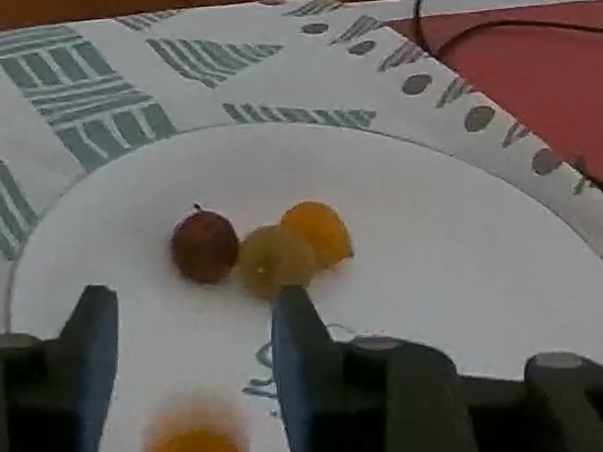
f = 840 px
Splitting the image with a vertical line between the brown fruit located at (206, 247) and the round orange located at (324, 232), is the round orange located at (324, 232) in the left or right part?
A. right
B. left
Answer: A.
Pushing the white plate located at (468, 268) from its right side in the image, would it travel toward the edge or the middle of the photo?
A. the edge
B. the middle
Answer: B.
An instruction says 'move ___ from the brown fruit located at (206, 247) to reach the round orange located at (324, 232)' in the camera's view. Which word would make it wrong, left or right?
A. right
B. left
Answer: B.
